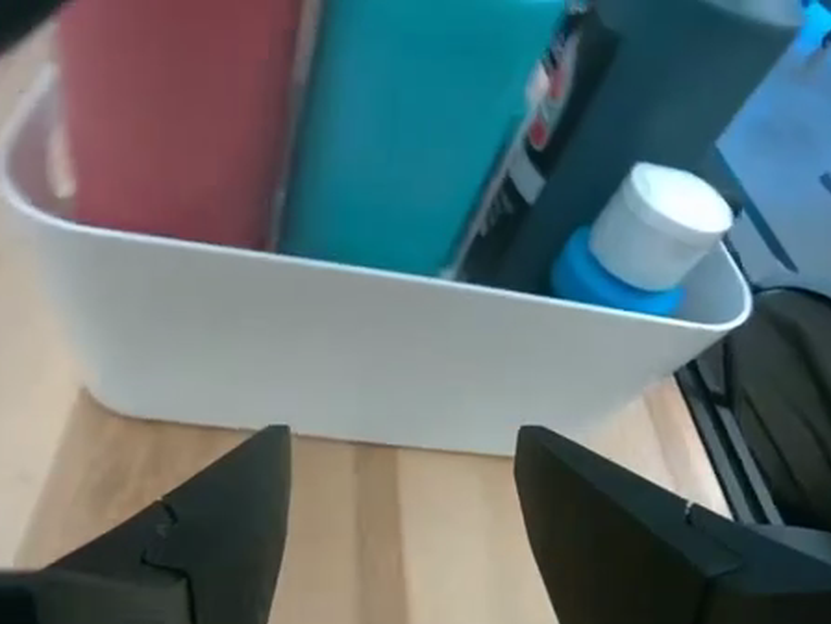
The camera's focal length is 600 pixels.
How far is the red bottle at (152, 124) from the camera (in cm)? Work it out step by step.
Real size: about 5.0 cm
Edge pixels: (65, 124), (289, 124)
Apparent size = 289 - 65 = 224 px
Depth = focal length * real size / apparent size = 600 * 5.0 / 224 = 13.4 cm
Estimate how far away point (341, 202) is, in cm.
14.6
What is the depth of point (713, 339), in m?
0.159
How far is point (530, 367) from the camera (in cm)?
16.8
